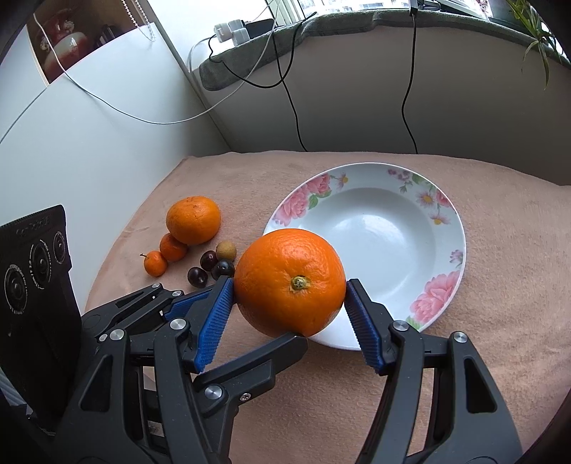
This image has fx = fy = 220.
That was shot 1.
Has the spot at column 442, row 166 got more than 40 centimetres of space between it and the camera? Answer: no
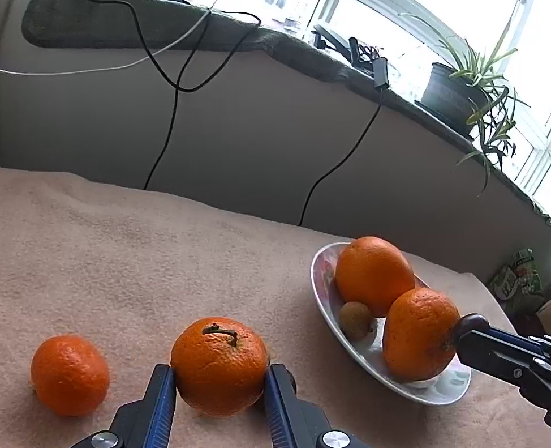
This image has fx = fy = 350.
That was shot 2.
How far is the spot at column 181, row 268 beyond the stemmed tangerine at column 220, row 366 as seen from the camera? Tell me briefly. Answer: Roughly 14.9 centimetres.
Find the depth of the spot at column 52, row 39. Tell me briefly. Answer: 32.2 centimetres.
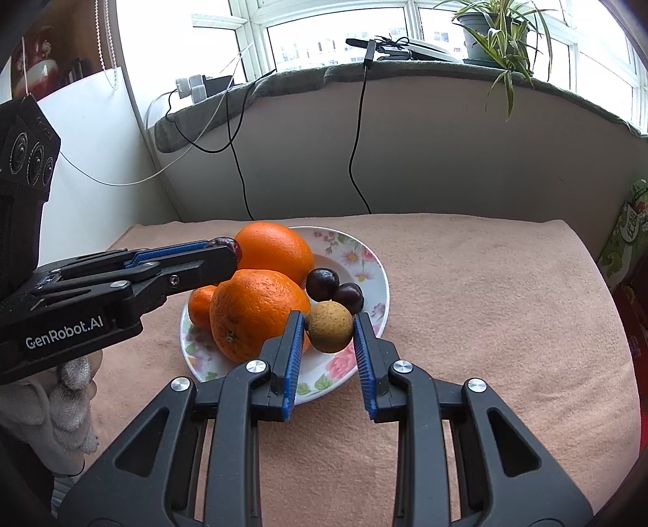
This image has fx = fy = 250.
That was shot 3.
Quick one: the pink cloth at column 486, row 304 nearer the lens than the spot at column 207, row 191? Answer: yes
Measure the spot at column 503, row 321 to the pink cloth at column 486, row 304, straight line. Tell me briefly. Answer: 2.3 centimetres or so.
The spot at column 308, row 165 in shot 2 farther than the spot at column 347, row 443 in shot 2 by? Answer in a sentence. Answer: The gap is 44.3 centimetres.
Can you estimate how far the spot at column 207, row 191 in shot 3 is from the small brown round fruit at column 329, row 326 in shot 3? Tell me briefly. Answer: Just about 51.5 centimetres.
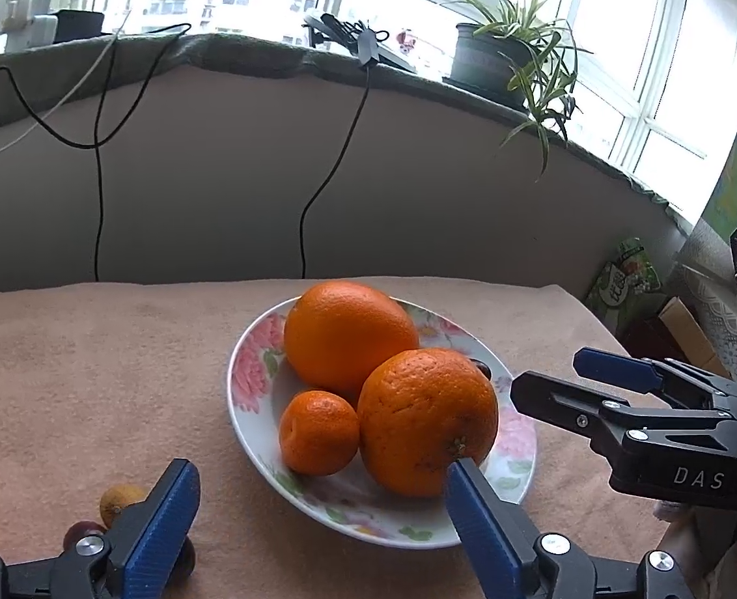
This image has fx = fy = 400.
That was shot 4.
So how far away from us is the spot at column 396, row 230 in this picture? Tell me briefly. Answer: Around 52.1 centimetres.
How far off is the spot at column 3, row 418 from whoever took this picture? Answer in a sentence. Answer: The spot at column 3, row 418 sits about 14.6 centimetres away.
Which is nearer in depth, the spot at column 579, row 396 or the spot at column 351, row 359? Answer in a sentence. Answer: The nearer one is the spot at column 579, row 396.
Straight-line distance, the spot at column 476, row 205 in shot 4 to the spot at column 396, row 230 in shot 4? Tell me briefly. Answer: Straight line: 13.2 centimetres.
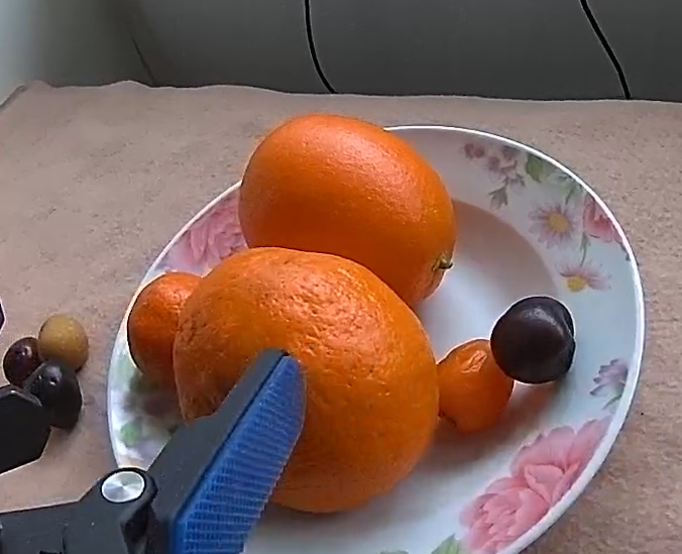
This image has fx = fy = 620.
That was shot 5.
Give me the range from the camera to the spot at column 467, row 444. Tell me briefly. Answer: Maybe 17.6 centimetres.
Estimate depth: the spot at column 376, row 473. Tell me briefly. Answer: Approximately 14.9 centimetres.
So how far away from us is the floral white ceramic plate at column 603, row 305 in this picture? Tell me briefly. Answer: 16.9 centimetres from the camera.
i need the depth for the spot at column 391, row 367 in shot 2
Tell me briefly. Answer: 23.8 centimetres.
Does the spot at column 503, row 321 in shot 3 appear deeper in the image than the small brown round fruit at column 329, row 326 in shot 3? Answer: yes
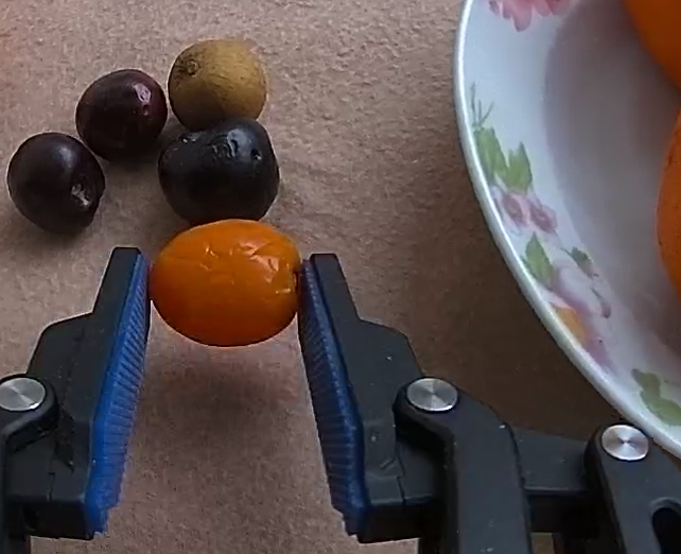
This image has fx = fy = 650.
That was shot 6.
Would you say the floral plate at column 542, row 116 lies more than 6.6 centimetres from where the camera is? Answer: yes
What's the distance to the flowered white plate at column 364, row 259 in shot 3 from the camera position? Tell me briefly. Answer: Looks like 21.2 centimetres.
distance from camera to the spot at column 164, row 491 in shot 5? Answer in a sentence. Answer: The depth is 8.0 centimetres.
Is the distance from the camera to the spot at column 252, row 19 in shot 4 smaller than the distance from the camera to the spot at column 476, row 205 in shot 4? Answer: no
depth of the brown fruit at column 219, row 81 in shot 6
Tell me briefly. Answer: 14.8 centimetres or so.
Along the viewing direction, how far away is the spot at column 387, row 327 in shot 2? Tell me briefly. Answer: Around 24.6 centimetres.
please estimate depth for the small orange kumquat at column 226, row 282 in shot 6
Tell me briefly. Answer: 11.6 centimetres from the camera.
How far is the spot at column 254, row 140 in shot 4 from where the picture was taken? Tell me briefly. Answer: About 38.1 centimetres from the camera.
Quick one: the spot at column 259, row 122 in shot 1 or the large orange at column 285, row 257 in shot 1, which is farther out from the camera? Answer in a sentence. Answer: The spot at column 259, row 122 in shot 1 lies farther out.
